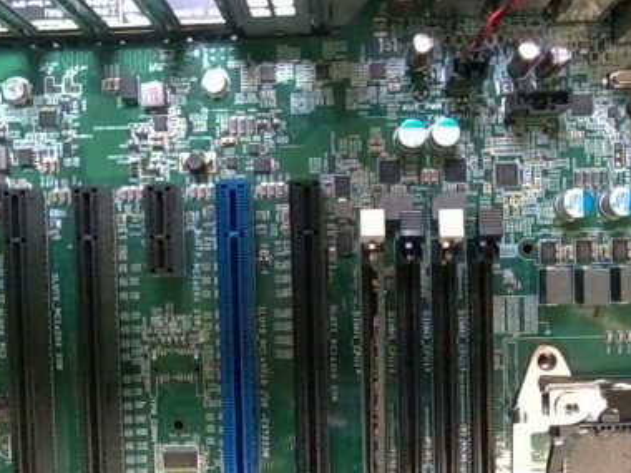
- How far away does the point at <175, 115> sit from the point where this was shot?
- About 0.194 m.
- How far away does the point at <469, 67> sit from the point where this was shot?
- About 0.176 m.
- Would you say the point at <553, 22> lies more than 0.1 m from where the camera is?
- Yes.
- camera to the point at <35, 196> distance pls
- About 0.189 m.
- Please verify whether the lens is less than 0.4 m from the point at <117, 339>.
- Yes.
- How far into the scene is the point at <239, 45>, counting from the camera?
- About 0.194 m.
